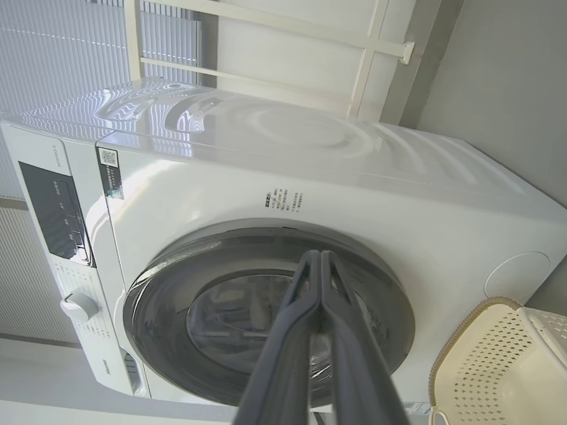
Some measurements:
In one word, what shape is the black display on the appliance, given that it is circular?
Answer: Rectangular
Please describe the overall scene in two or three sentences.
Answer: A front-loading washing machine appears turned on its side in the frame, with its round door closed and a perforated, cream-coloured basket near the lower right. The tips of a dark gripper extend into the view from the bottom, in front of the door. Pale walls and a white railing are visible in the background.
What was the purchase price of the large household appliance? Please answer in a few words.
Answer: The photo cannot show that.
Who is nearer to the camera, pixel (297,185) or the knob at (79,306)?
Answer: Pixel (297,185).
